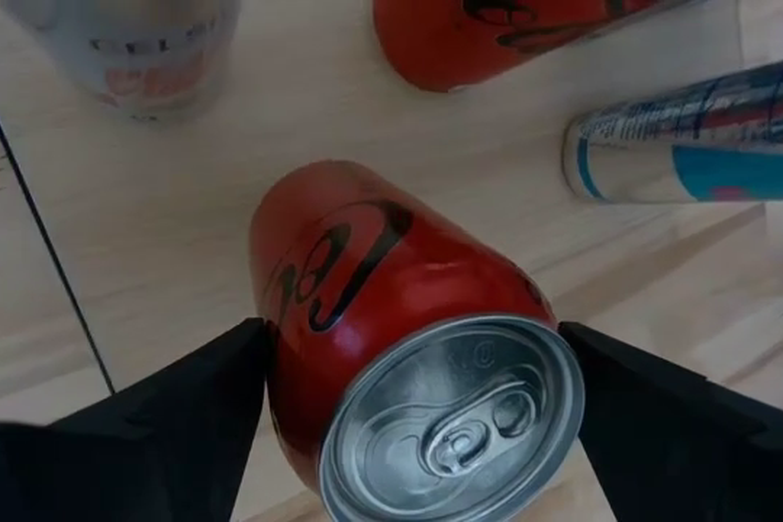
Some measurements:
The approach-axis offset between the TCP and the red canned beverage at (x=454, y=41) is nine centimetres.
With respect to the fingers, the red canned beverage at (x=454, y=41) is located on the right.
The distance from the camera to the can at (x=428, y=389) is eight centimetres.
